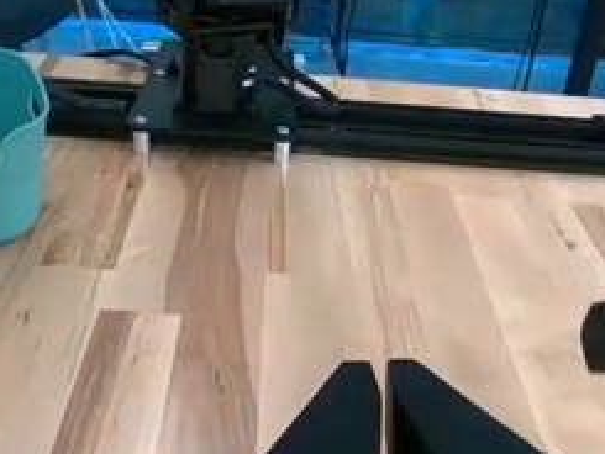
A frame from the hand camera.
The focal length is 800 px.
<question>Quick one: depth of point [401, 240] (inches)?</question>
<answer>20.8</answer>
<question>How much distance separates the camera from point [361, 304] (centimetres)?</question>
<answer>46.2</answer>
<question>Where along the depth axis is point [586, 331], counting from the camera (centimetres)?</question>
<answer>23.9</answer>
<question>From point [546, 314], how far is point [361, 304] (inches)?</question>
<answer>4.3</answer>
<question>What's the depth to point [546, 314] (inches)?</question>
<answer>18.4</answer>
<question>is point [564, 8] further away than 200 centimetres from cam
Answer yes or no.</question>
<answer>yes</answer>
